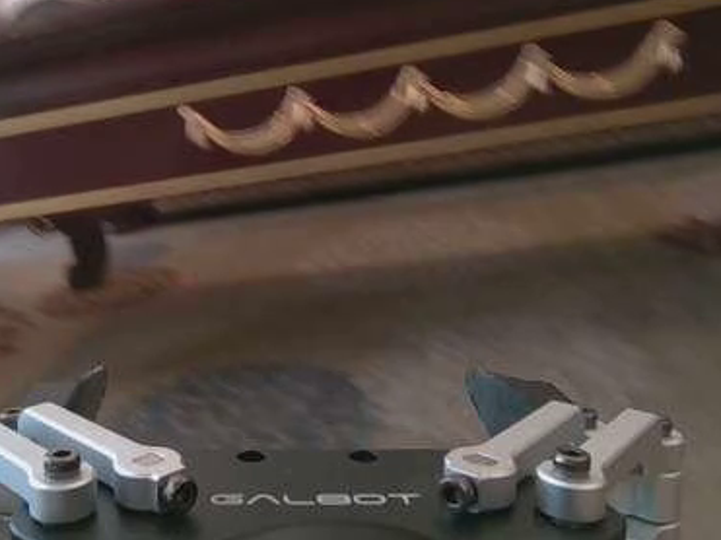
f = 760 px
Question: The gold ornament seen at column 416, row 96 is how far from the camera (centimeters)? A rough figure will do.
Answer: Roughly 72 cm.

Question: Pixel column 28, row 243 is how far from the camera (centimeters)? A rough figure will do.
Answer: Roughly 207 cm.

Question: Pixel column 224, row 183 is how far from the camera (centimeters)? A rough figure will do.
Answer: Roughly 76 cm.

